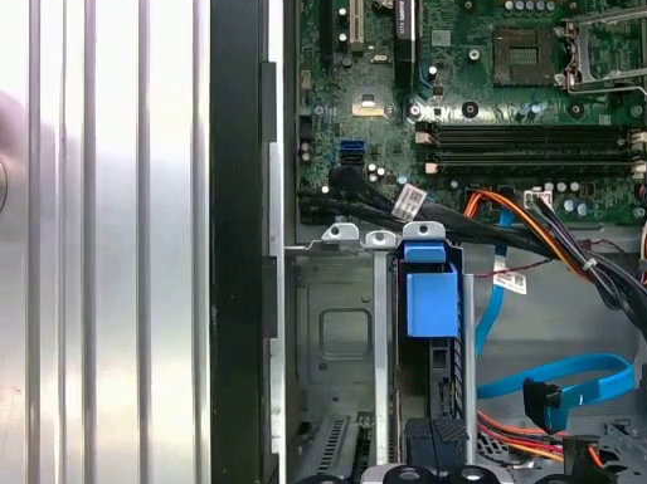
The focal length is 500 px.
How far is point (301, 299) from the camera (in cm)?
35.7
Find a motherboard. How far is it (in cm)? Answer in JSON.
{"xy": [466, 67], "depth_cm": 35.1}
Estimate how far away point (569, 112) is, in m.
0.351
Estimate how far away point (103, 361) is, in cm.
35.8
